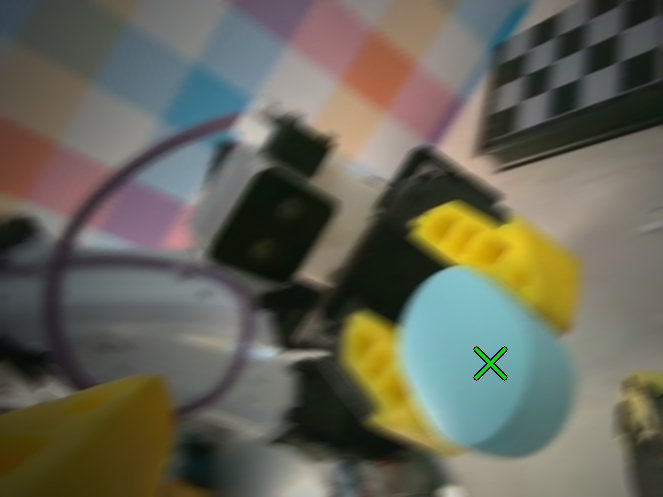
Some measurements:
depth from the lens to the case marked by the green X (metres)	0.131
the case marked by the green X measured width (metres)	0.055
